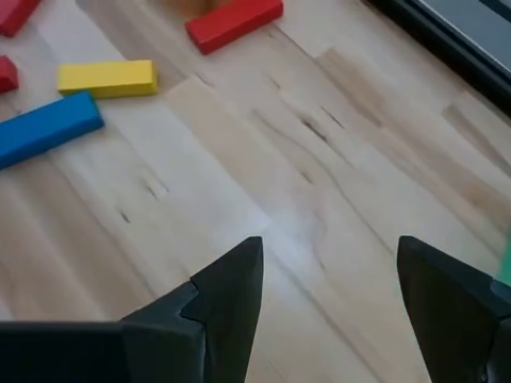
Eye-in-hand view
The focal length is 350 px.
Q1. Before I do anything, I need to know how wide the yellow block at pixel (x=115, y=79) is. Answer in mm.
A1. about 30 mm

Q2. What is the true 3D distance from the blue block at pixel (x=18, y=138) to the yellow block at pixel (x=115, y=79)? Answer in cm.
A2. about 8.4 cm

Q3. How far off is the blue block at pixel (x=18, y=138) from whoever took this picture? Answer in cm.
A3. about 25.8 cm

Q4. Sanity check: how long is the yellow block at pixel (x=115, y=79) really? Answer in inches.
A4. about 3.1 in

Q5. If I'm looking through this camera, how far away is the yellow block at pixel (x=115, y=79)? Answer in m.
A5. about 0.282 m

